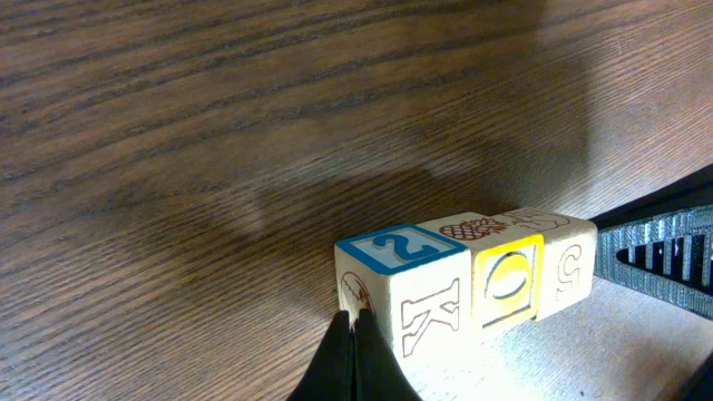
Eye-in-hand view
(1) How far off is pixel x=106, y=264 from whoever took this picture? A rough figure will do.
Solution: 0.08 meters.
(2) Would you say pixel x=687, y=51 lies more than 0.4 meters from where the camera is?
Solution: No.
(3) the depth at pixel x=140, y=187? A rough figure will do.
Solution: 0.09 meters.
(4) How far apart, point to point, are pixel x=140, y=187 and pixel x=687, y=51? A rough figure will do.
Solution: 0.27 meters.
